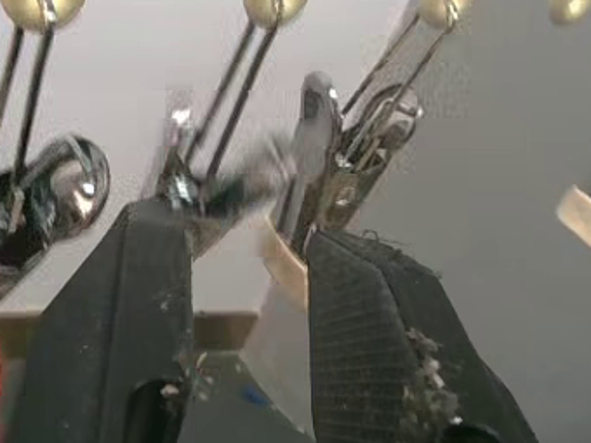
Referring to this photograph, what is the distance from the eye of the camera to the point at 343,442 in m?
0.082

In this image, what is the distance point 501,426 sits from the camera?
0.228 feet

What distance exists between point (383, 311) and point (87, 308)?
3.3 cm

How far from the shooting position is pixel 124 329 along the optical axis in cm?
6.8

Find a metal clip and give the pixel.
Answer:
[306, 176]

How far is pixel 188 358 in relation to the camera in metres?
0.069

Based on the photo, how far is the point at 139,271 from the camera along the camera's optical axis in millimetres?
76

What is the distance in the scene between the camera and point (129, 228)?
0.279 ft

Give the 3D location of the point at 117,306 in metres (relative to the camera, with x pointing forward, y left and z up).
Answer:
(0.070, 0.019, -0.009)

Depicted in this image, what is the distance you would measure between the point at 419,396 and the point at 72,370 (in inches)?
1.34

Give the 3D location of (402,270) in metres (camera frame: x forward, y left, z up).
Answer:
(0.087, -0.013, -0.006)

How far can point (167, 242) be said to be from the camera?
0.083 m

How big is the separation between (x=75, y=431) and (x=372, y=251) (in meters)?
0.046

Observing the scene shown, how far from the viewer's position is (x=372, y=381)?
0.256 ft
